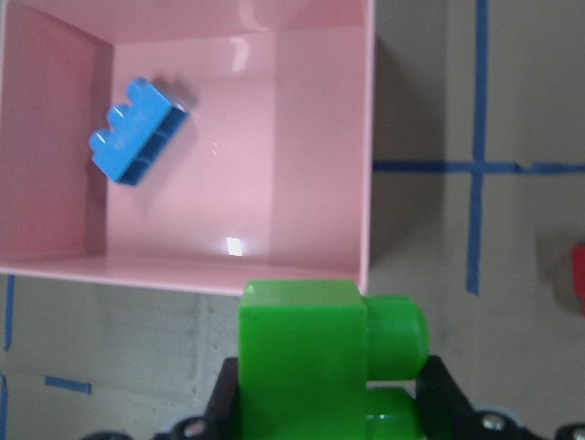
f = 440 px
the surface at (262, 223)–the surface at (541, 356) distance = 26.3cm
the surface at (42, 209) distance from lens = 42.5cm
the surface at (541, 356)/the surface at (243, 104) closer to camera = the surface at (541, 356)
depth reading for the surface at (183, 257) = 44.3cm
